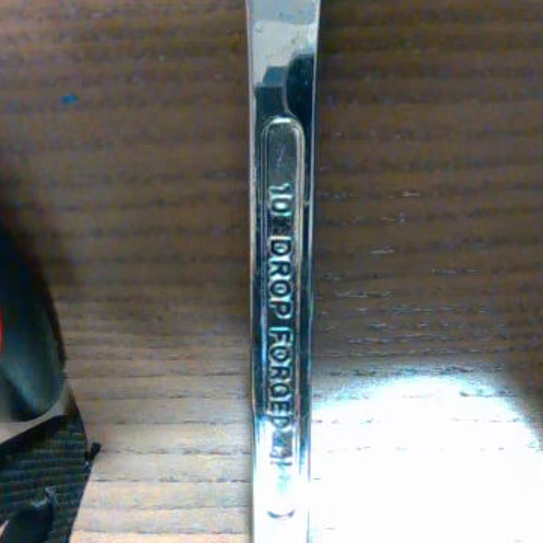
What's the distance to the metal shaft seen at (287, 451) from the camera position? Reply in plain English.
From where the picture was taken, the metal shaft is about 0.088 m away.

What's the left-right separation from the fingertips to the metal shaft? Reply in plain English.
The lateral offset of the metal shaft from the gripper fingertips is 0.006 m left.

